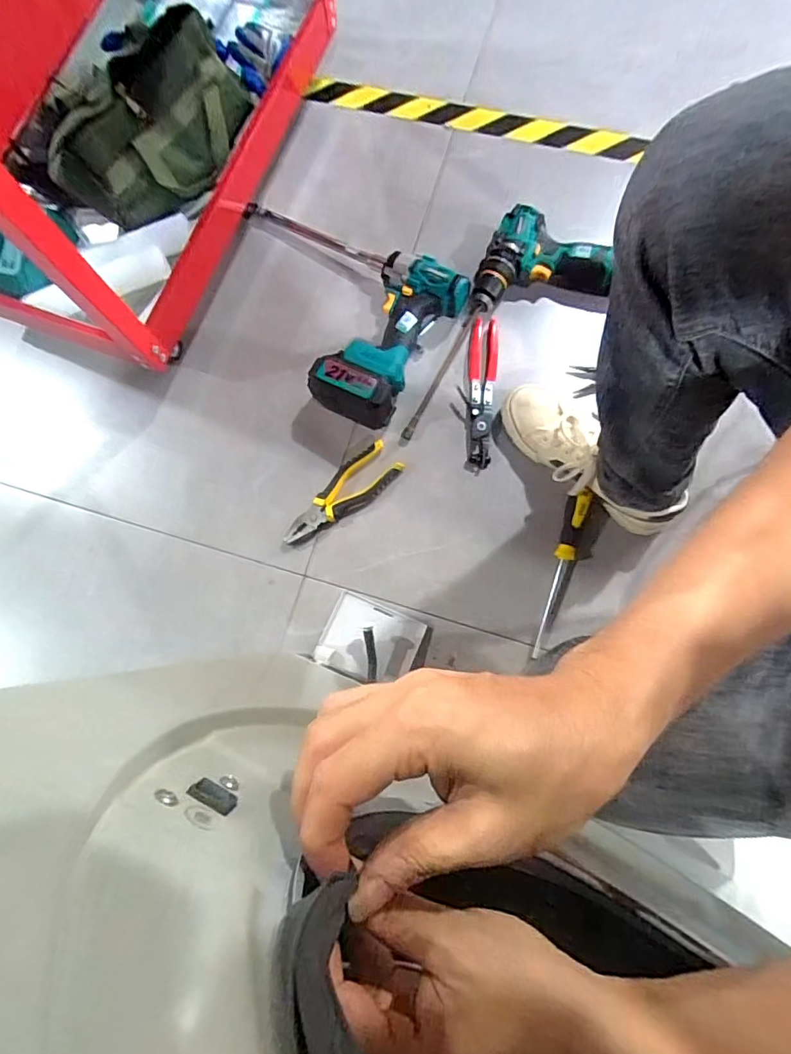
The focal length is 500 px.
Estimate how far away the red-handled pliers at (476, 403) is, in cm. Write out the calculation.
Edge pixels: (483, 316), (471, 471)
Physical span parallel to the image plane ≈ 21.8 cm
Span in pixels = sqrt((483 - 471)^2 + (471 - 316)^2) = 155 px
Distance from the camera = focal length * physical span / span in pixels = 500 * 21.8 / 155 = 70.3 cm
